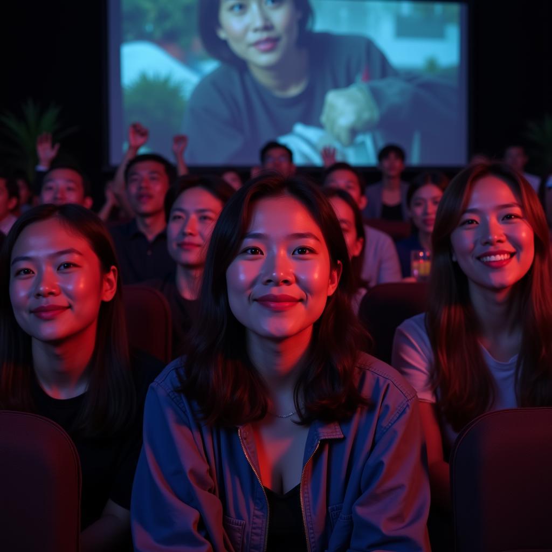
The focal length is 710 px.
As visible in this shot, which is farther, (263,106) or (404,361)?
(263,106)

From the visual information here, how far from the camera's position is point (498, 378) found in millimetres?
1737

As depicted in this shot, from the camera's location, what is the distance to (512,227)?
1.70 meters

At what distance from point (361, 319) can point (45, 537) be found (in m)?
1.23

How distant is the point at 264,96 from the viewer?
24.7 ft

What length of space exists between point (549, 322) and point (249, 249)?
0.82 meters

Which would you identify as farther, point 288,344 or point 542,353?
point 542,353

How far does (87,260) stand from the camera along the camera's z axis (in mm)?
1592

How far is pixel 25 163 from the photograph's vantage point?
24.3 feet

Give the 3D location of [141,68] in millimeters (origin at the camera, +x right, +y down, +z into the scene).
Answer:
(-1390, -2148, 7289)

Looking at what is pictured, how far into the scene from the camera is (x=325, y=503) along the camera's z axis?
128 centimetres

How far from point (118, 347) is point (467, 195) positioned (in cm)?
92

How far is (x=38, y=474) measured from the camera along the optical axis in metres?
1.12

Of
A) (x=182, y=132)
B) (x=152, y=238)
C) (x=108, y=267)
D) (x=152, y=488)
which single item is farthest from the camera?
(x=182, y=132)

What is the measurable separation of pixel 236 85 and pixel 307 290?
6.52 m

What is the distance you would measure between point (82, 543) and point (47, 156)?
5.06m

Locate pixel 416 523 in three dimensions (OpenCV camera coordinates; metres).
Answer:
(0.24, 0.42, 1.21)

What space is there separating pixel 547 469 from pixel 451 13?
7.75 m

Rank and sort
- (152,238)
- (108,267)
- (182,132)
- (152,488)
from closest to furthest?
(152,488)
(108,267)
(152,238)
(182,132)

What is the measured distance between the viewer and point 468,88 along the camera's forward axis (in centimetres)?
813

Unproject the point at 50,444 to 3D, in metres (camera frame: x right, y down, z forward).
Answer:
(-0.36, 0.27, 1.12)

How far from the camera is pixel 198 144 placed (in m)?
7.49

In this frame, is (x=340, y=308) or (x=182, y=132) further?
(x=182, y=132)
